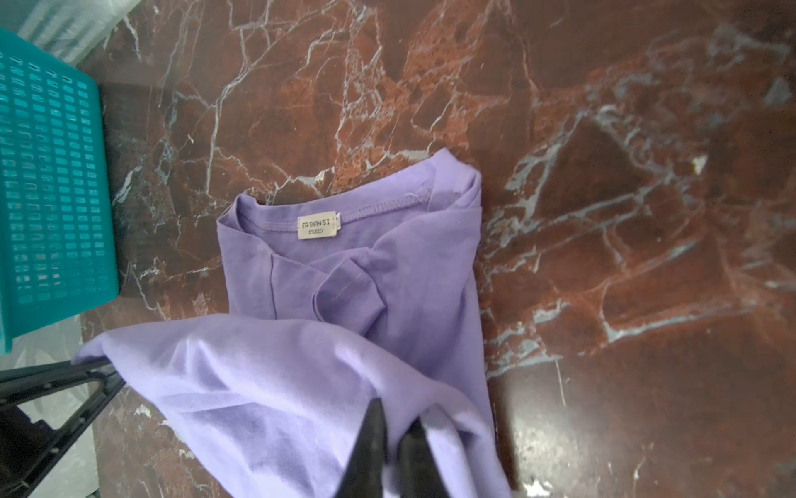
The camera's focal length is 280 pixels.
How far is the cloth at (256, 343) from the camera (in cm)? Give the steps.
Real span ≈ 21.9 cm
Edges: (109, 358), (479, 322)
Apparent span = sqrt((479 - 109)^2 + (358 - 322)^2) = 372 px
Depth = focal length * real span / apparent span = 280 * 21.9 / 372 = 16.5 cm
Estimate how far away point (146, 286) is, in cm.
35.5
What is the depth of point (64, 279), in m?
0.333
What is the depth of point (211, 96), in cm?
26.3
